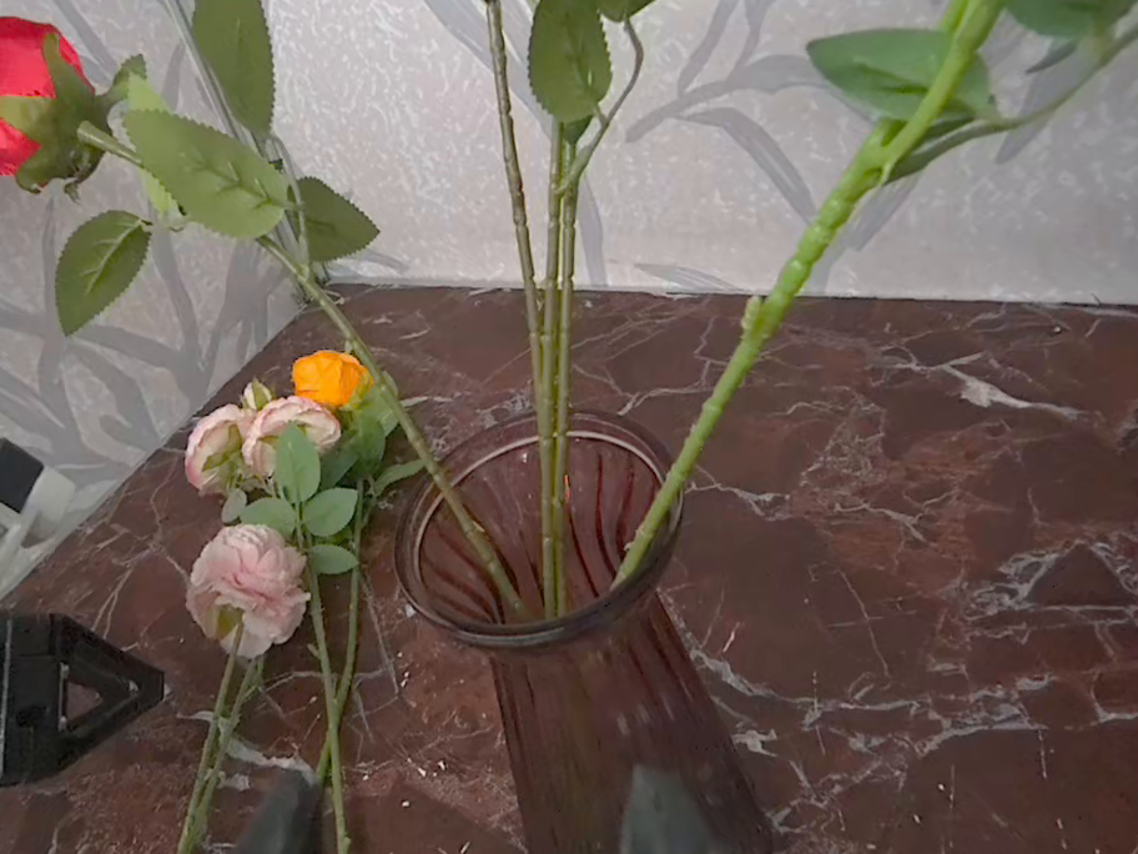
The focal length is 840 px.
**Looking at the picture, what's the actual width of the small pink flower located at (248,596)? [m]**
Approx. 0.073 m

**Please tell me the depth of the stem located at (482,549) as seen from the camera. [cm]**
Approx. 30.8 cm

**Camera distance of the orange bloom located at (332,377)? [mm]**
Approx. 730 mm

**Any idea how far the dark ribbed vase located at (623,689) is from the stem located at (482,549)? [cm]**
Approx. 6.6 cm

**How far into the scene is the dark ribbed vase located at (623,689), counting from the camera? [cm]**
Approx. 27.5 cm

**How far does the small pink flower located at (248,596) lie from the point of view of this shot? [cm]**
Approx. 51.5 cm

